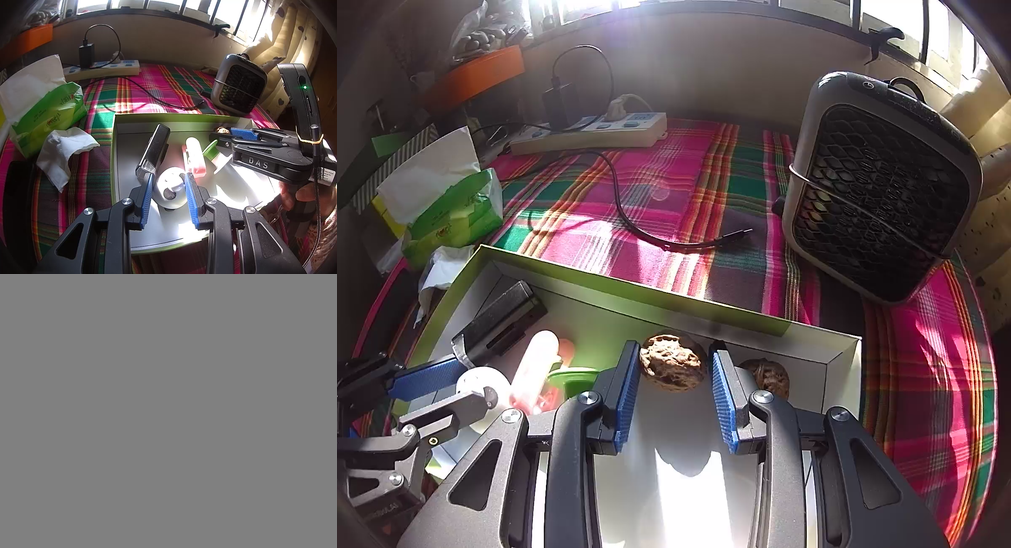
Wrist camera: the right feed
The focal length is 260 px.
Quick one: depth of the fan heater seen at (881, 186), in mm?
That's 94 millimetres.
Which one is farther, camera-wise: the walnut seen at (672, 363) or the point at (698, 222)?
Probably the point at (698, 222).
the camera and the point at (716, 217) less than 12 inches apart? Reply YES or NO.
YES
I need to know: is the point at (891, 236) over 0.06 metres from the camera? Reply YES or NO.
YES
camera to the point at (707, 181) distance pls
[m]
Roughly 0.24 metres from the viewpoint.
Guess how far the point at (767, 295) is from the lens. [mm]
Looks like 154 millimetres.
